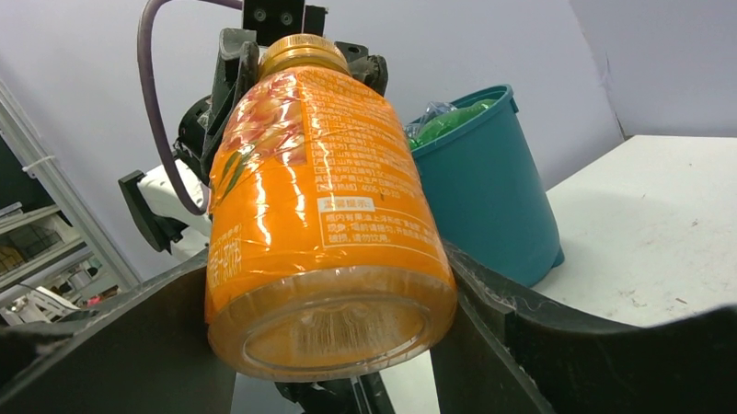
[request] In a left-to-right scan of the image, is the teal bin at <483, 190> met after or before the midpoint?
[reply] after
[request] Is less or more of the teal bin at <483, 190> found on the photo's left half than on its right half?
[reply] less
